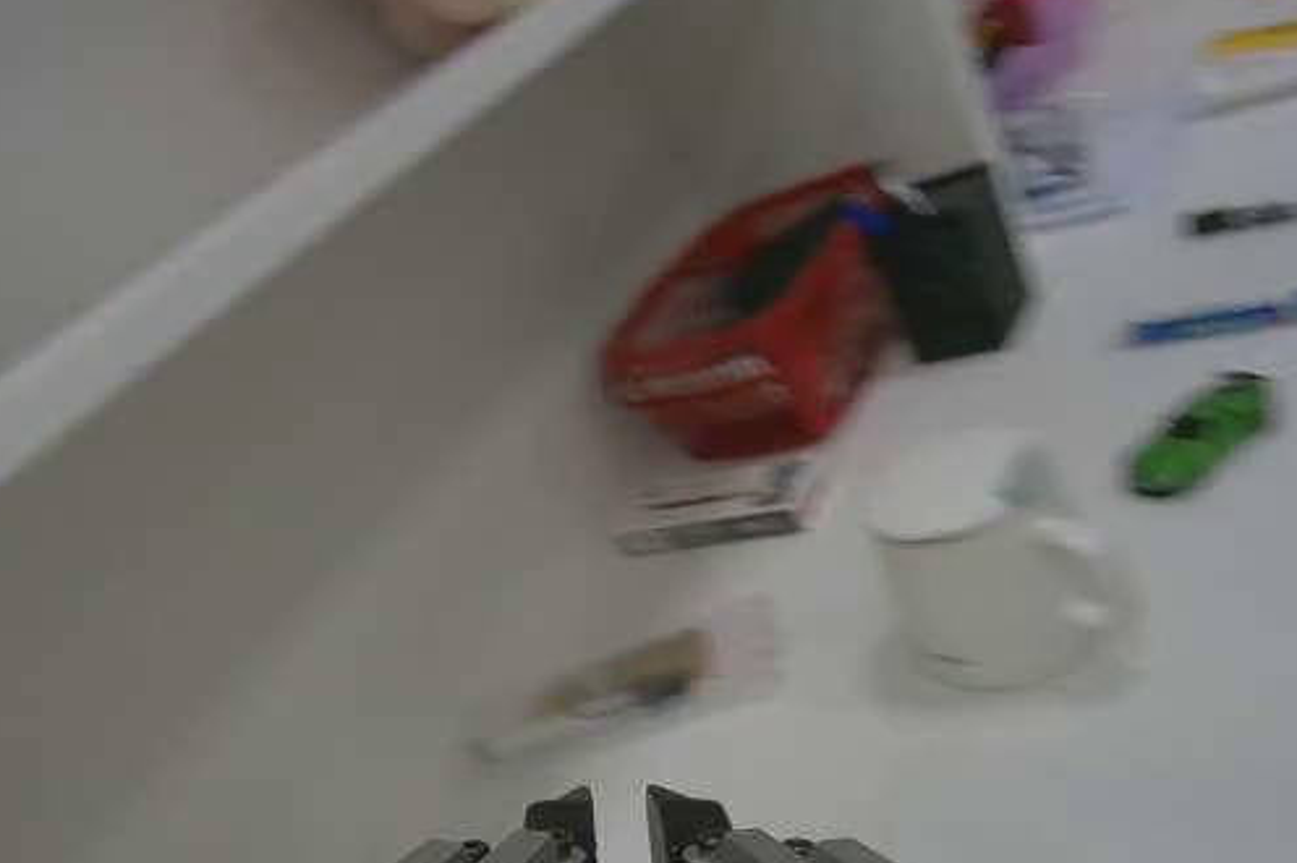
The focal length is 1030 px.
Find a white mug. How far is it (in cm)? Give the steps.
Location: (984, 574)
Opposite edges: (906, 453), (1063, 678)
Size in pixels = √((1063 - 906)² + (678 - 453)²) = 274 px
Real size ≈ 12.5 cm
Distance from the camera = focal length × real size / size in pixels = 1030 × 12.5 / 274 = 47.0 cm
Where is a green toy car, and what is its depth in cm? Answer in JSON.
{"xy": [1198, 438], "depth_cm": 51.5}
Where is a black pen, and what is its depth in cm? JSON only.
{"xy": [1285, 213], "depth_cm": 65.7}
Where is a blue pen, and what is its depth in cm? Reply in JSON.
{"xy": [1259, 317], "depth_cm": 58.4}
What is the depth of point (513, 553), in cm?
73.1
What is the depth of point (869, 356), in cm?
77.1
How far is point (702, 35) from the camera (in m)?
0.804
